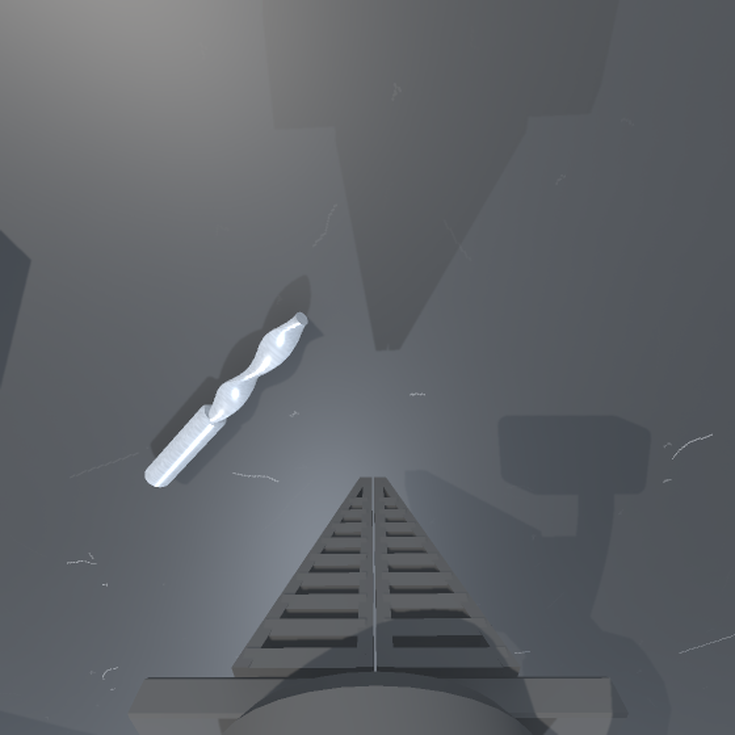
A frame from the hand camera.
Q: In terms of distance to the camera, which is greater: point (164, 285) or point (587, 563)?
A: point (587, 563)
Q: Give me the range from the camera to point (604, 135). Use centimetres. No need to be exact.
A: 12 centimeters
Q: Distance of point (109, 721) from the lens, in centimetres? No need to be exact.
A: 27 centimeters
